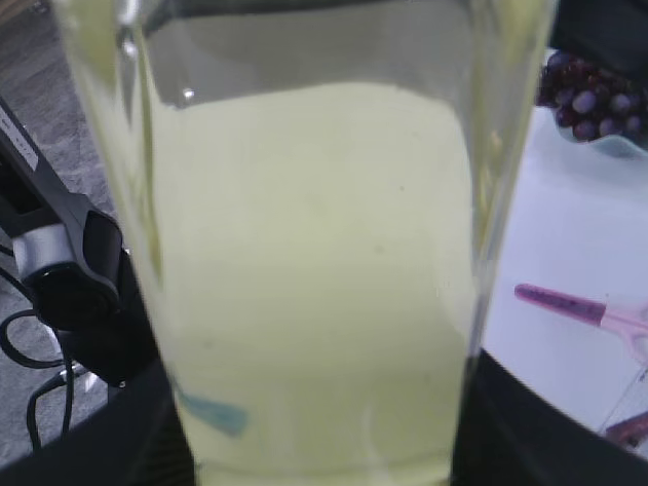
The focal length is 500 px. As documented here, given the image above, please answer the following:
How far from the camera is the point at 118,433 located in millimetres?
74

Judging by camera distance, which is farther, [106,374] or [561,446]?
[106,374]

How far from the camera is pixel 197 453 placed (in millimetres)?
93

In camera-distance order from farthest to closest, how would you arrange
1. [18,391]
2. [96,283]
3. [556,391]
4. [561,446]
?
[18,391] → [96,283] → [556,391] → [561,446]

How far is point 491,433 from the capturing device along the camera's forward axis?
0.08 m

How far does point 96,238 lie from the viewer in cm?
43.7

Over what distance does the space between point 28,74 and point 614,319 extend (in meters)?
5.28

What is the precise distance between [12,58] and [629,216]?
5938 mm

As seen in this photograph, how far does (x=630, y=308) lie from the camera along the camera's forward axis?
1.299 feet

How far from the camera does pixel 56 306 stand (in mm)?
410

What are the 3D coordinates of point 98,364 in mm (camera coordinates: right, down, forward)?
(-215, 115, 487)

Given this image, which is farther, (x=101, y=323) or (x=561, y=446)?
(x=101, y=323)

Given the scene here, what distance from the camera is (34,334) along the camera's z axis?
2.14m

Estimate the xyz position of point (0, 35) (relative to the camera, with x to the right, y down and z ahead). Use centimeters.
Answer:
(-347.2, -222.9, 536.2)

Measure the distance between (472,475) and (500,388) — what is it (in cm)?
1.5

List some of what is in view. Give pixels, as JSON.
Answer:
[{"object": "bottle", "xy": [312, 254]}]

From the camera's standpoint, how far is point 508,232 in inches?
19.08

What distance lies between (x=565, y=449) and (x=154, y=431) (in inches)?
2.24
